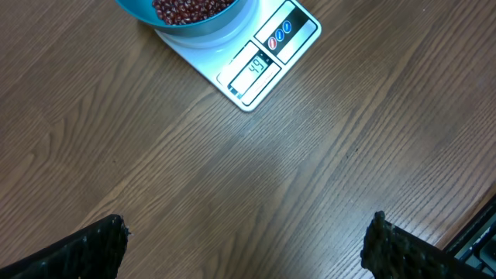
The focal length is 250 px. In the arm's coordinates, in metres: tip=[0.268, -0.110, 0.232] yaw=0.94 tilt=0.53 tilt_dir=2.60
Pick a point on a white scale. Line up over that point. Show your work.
White scale: at (243, 56)
Going straight down, the gripper lands at: (257, 178)
Error right in the image ≈ -0.018 m
Error up in the image ≈ 0.157 m
Image right, in the arm's axes = (cos(yaw), sin(yaw)) = (cos(0.94), sin(0.94)) = (0.590, 0.808)
Image up, in the arm's axes = (-sin(yaw), cos(yaw)) = (-0.808, 0.590)
Move = error right × image right + error up × image up = -0.018 × (0.590, 0.808) + 0.157 × (-0.808, 0.590) = (-0.137, 0.078) m
Goal = tip + move = (0.268, -0.110) + (-0.137, 0.078) = (0.131, -0.032) m
Length of the move = √((-0.137)² + 0.078²) = 0.158 m
Already lined up (within 0.02 m)? 0.158 ≥ 0.02, so no
